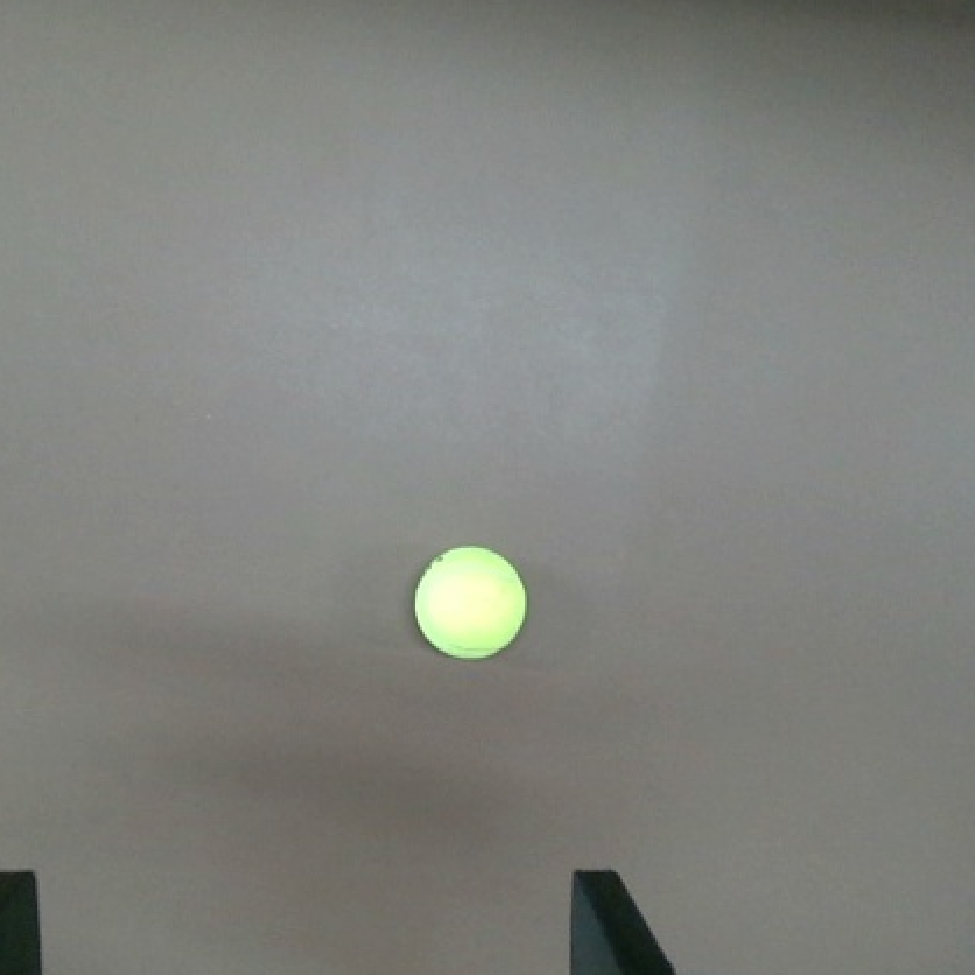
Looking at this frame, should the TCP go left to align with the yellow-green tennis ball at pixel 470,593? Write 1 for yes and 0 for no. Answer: 0
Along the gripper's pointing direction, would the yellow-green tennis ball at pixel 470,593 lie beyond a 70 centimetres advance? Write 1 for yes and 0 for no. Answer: 0
